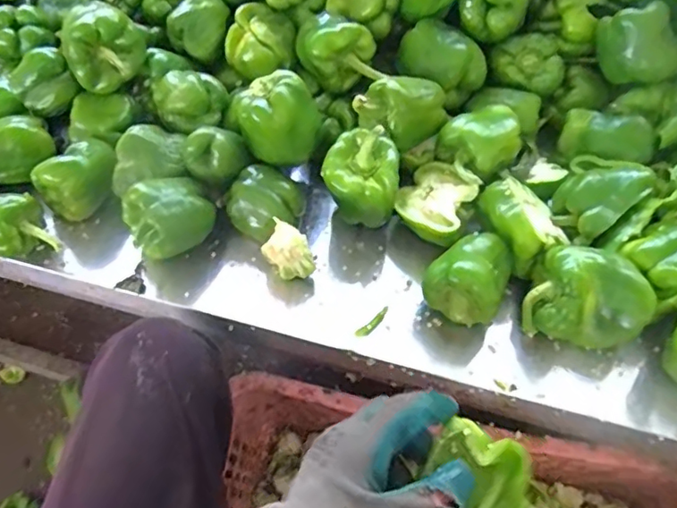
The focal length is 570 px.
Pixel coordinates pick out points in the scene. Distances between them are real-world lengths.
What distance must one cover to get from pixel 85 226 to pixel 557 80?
55.0 centimetres

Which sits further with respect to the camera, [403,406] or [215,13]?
[215,13]

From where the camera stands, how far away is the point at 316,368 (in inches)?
22.55

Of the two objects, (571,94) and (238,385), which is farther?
(571,94)

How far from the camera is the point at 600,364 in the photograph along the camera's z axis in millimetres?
530

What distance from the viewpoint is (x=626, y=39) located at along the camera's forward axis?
1.989 feet

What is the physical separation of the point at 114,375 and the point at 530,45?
55.1 centimetres

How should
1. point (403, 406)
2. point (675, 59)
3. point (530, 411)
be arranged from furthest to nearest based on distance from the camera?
point (675, 59) > point (530, 411) > point (403, 406)

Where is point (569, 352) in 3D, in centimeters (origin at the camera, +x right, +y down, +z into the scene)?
(21.2, 9.1, 53.5)

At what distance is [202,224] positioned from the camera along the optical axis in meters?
0.563

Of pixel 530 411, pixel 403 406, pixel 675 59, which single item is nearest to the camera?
pixel 403 406

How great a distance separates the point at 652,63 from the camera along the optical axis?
0.610 meters

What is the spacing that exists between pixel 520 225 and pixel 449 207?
0.071 metres

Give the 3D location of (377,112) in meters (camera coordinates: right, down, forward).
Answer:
(0.040, -0.144, 0.579)

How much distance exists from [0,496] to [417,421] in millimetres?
706

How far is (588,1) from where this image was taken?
652 millimetres

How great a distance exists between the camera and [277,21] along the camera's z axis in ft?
2.135

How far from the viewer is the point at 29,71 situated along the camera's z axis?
2.001 feet

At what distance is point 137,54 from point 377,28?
26.8 centimetres

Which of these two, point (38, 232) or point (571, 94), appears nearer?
point (38, 232)

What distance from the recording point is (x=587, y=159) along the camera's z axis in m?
0.598

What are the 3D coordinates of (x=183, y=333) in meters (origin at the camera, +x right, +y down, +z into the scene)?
(-0.129, 0.066, 0.465)

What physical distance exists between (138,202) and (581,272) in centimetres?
41.2
